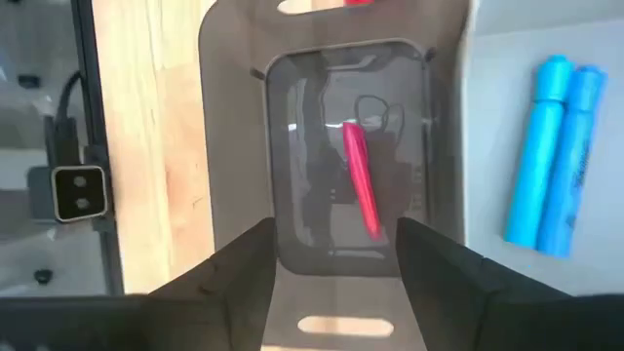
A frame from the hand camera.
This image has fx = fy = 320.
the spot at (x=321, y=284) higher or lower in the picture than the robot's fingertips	lower
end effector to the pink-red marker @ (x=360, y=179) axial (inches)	4.7
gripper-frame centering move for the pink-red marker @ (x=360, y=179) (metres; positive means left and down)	(-0.026, 0.027)
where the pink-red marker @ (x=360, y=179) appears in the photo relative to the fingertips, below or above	above
